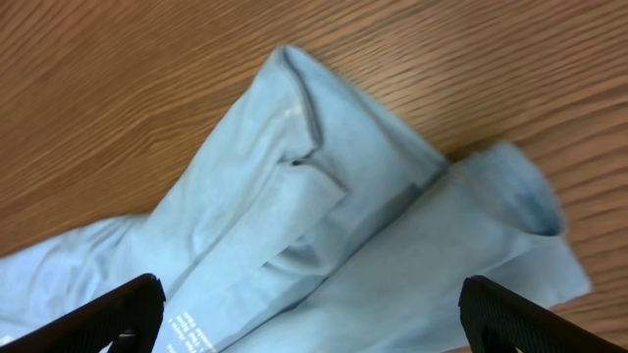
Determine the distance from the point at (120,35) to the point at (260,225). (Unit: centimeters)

18.7 cm

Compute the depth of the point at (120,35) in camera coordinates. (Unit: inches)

9.7 in

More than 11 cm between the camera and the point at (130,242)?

yep

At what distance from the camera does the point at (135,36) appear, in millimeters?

244 mm

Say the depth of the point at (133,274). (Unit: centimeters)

24.9 cm

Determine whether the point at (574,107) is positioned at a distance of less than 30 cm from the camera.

yep

